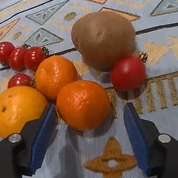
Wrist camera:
Edge to edge, how wide is the mandarin at (83, 104)? No need to be exact.
=> 4 cm
What is the distance between the camera and the brown kiwi at (104, 39)? No need to be exact.
=> 13 cm
